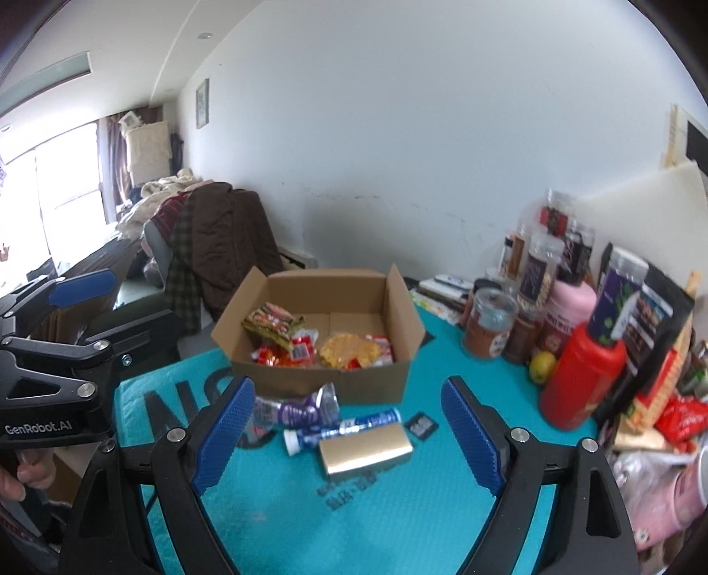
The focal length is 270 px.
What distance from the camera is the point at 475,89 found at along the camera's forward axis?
0.411 metres

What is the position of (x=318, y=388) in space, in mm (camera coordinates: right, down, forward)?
(-39, 110, 335)

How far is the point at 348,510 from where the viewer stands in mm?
235

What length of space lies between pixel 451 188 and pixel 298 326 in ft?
1.510

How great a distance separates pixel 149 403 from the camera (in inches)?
12.57

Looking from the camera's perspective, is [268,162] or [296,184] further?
[268,162]

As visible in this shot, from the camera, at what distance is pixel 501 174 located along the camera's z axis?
464 mm

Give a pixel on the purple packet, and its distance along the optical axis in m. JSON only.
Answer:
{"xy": [294, 411], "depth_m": 0.302}

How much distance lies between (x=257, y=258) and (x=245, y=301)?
603 millimetres

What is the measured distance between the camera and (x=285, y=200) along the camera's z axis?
41.83 inches

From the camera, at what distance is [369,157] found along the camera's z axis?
0.696 m

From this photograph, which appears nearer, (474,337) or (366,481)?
(366,481)

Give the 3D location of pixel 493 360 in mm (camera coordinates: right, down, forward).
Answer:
(263, 106, 440)

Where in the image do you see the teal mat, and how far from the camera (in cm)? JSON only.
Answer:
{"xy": [398, 509], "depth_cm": 23.3}

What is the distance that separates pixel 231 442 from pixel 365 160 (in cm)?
78.1

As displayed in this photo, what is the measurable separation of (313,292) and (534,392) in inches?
17.75

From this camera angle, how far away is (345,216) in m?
0.854

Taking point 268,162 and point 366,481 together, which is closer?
point 366,481

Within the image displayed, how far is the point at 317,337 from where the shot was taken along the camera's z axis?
1.614 feet

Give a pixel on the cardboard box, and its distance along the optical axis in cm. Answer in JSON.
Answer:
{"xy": [325, 377], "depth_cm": 32.1}
